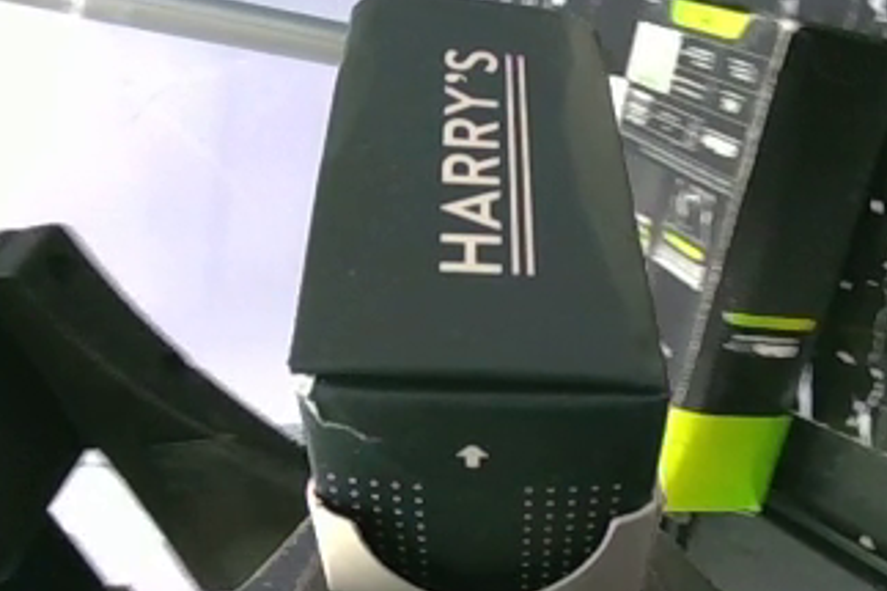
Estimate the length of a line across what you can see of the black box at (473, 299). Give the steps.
Actual size ~ 3.1 cm
Endpoints: (306, 274), (653, 327)
Size in the image = sqrt((653 - 306)**2 + (327 - 274)**2) = 351 px
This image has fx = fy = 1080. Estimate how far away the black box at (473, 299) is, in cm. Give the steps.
Depth = focal length * actual size / size in the image = 1080 * 3.1 / 351 = 9.5 cm
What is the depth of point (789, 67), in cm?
34.7
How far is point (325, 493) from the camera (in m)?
0.099
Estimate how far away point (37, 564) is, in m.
0.237
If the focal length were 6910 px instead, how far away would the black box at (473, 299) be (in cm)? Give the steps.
Depth = focal length * actual size / size in the image = 6910 * 3.1 / 351 = 61.0 cm
